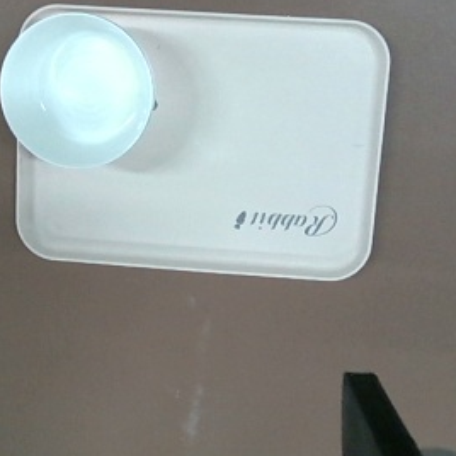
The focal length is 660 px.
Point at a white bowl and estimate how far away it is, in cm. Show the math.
Pixel: (75, 84)
Edges: (76, 12), (76, 167)
Size in the image = 167 - 12 = 155 px
Physical size: about 12.3 cm
Distance from the camera = focal length * physical size / size in the image = 660 * 12.3 / 155 = 52.4 cm
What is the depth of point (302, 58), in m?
0.54
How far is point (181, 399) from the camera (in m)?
0.60
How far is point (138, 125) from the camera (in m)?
0.53
